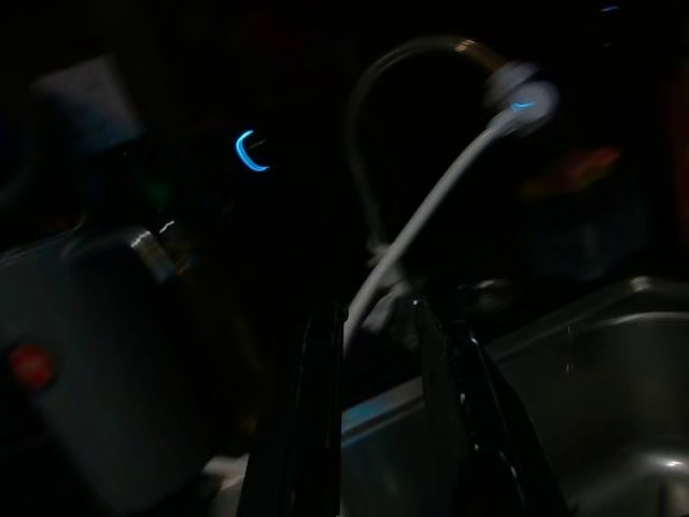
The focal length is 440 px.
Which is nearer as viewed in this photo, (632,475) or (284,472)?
(284,472)

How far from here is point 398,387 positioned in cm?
47.0

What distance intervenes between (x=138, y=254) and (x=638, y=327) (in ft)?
1.622

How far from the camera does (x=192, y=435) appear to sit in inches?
16.34

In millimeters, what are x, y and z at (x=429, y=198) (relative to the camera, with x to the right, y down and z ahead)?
(68, -49, 373)

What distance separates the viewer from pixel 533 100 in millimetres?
361

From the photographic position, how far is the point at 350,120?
1.452 ft

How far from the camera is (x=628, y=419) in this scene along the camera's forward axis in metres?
0.493

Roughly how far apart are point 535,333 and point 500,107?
0.253 meters

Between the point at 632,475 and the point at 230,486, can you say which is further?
the point at 632,475

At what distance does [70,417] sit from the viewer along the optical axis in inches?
14.37

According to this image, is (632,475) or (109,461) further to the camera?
(632,475)

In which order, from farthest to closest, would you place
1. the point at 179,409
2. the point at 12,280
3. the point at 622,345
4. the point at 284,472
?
the point at 622,345, the point at 179,409, the point at 12,280, the point at 284,472

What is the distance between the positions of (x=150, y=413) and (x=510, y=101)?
0.414 m

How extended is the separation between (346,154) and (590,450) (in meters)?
0.436

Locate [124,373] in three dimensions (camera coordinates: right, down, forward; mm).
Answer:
(-192, 100, 372)

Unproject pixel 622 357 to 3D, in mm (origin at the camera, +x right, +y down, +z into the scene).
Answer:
(300, 110, 478)

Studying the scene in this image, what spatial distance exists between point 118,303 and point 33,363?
0.248 ft

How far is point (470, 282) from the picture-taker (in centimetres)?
56.2

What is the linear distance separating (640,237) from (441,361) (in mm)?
571

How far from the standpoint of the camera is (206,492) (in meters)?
0.410

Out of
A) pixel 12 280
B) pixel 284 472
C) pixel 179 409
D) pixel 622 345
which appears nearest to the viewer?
pixel 284 472

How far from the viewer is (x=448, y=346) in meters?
0.083
